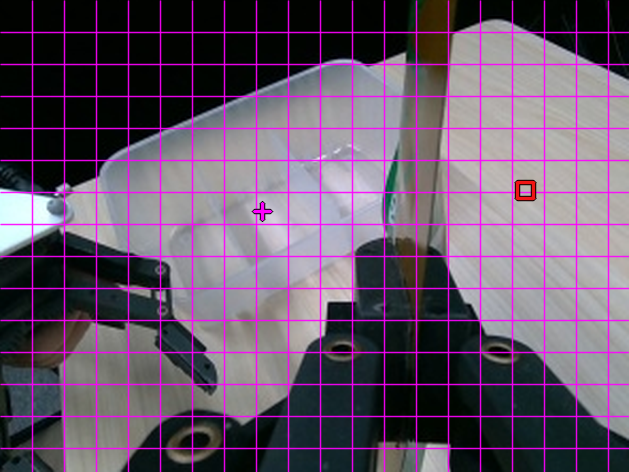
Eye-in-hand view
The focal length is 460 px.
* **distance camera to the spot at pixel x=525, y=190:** 0.39 meters
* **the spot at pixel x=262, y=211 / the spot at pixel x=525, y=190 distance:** 0.24 meters
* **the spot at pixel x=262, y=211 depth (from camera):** 0.44 meters
